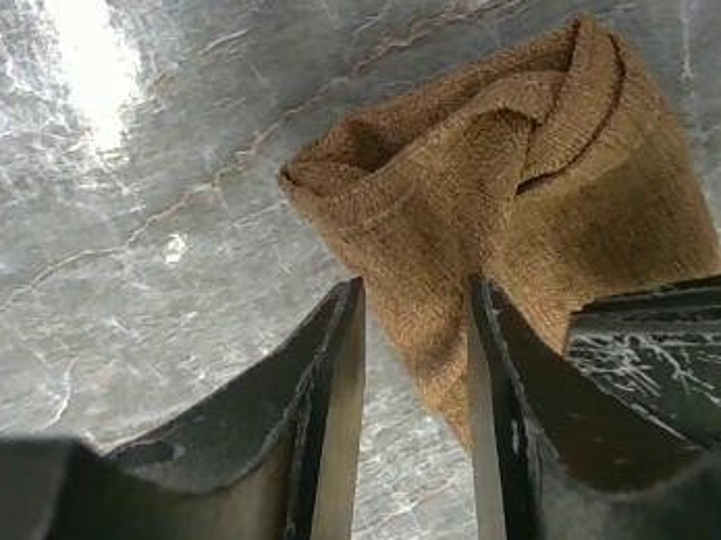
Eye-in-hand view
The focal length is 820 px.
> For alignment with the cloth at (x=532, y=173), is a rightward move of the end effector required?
Yes.
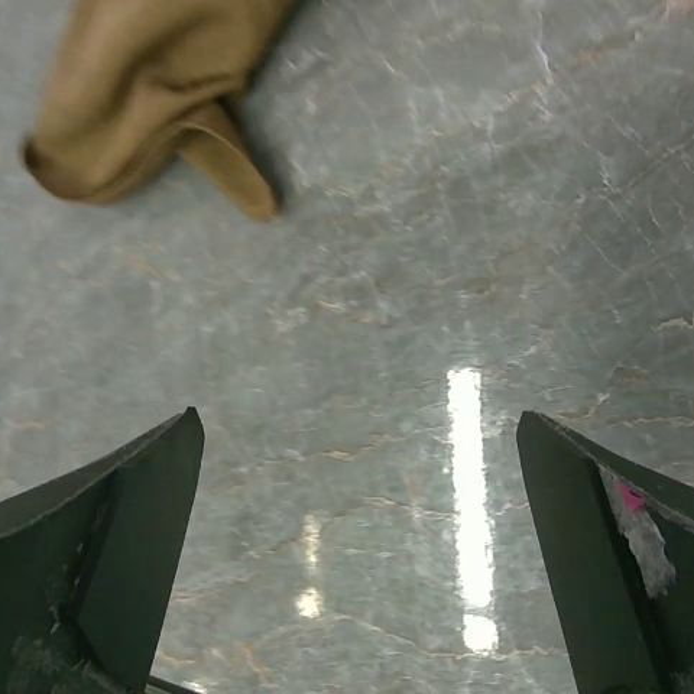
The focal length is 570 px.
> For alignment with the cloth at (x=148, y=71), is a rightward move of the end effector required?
No.
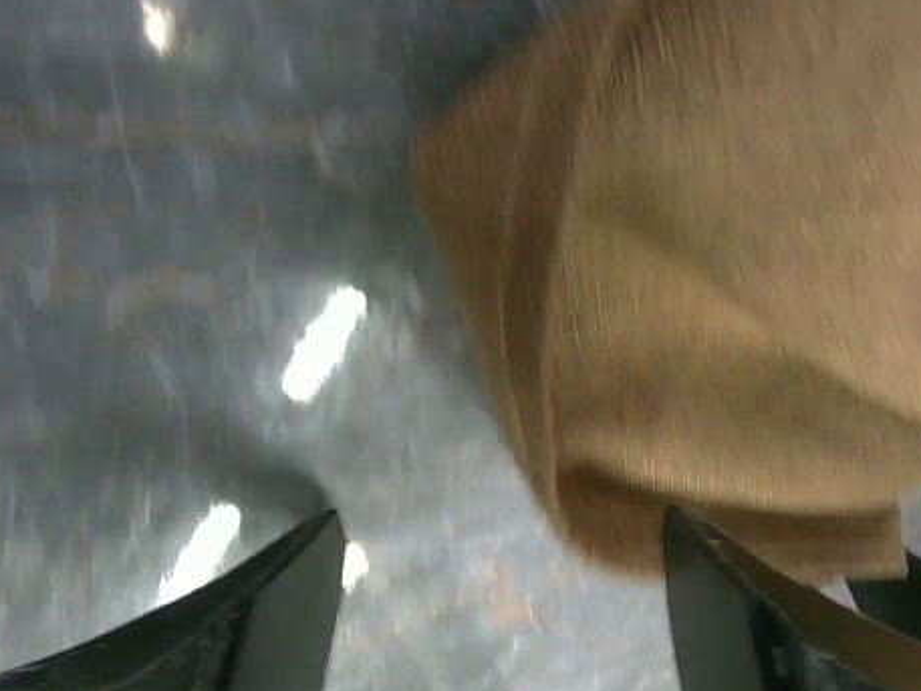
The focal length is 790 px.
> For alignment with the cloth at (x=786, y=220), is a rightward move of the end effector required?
Yes.
